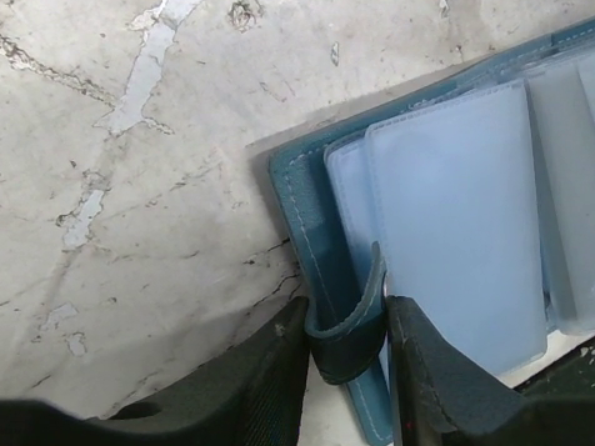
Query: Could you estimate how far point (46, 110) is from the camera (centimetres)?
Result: 12.1 cm.
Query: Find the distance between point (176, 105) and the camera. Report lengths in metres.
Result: 0.130 m.
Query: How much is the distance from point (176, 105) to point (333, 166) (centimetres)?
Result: 3.8 cm.
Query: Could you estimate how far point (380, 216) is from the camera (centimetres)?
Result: 14.1 cm.
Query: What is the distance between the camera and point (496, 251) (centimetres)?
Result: 15.8 cm.
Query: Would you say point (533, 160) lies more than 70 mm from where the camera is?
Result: Yes.
